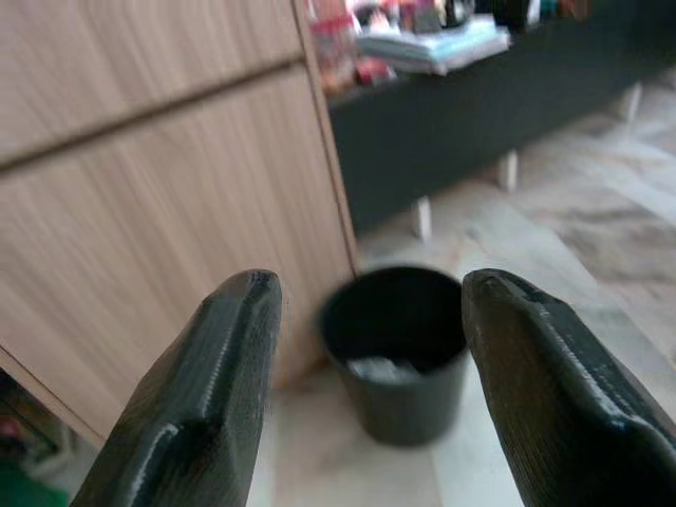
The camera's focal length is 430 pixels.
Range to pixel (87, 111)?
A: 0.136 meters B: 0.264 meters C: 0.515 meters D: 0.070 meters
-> C
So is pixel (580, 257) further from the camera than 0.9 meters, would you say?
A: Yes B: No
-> A
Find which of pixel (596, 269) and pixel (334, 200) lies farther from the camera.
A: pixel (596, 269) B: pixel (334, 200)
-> A
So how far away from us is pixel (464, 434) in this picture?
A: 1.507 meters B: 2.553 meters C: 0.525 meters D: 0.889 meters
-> D
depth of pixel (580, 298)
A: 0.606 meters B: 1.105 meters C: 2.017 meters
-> B
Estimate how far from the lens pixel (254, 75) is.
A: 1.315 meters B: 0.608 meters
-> B
